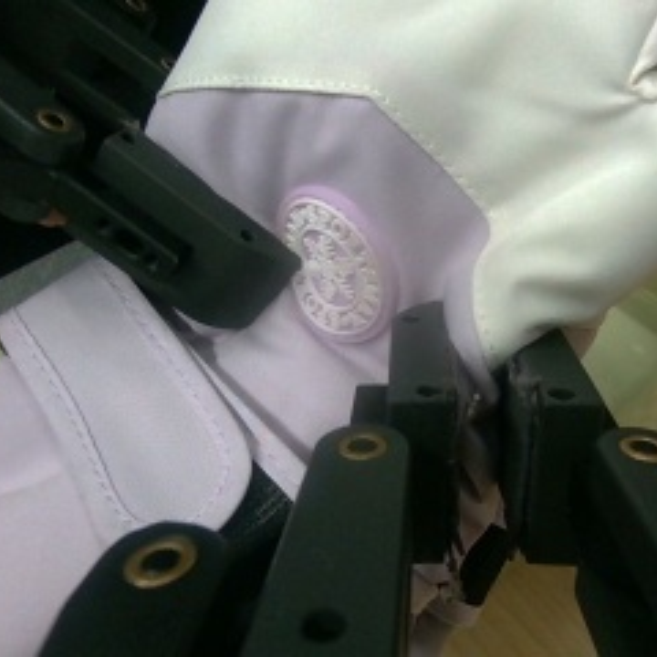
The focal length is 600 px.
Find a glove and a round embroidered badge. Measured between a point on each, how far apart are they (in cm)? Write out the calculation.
Glove: pixel (488, 151), depth ≈ 8.9 cm
Round embroidered badge: pixel (340, 286), depth ≈ 10.1 cm
Offset across the image ≈ 3.0 cm
Depth offset = 10.1 − 8.9 = 1.2 cm
Distance = √(offset across the image² + depth offset²) = √(3.0² + 1.2²) = 3.2 cm
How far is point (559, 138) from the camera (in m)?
0.085
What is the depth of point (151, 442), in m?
0.094
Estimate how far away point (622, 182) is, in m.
0.081
